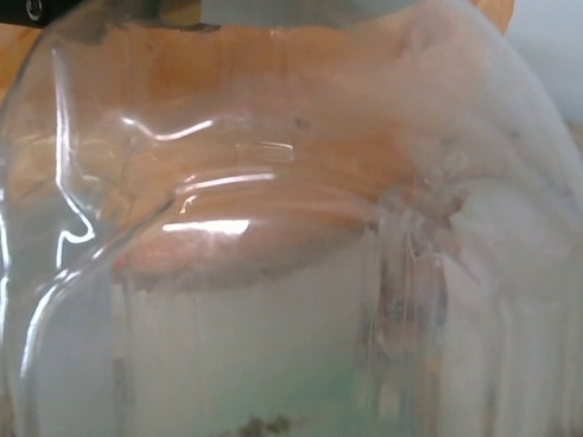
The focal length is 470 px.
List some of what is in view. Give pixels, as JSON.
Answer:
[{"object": "clear bottle", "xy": [273, 232]}]

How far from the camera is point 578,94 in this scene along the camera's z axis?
572mm

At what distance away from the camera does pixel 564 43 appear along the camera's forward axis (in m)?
0.548

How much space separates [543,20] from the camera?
0.548 m

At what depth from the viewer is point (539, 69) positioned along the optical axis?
0.582 meters

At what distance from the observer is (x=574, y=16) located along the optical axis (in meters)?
0.525
